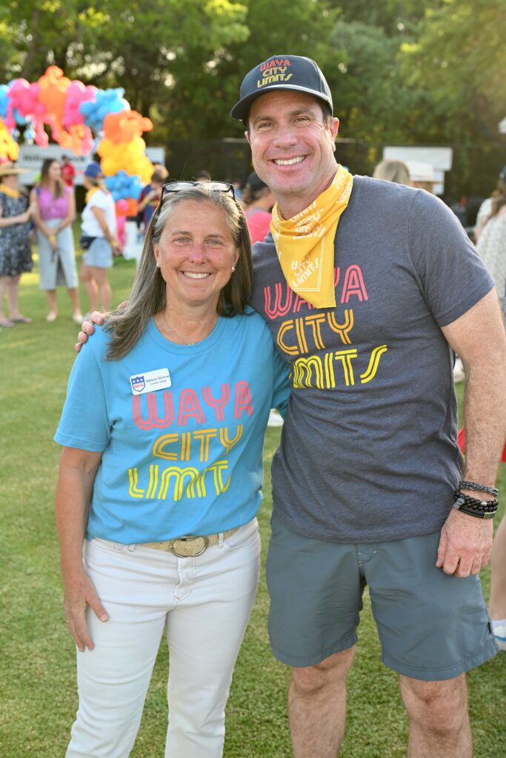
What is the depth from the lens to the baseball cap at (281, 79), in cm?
195.0
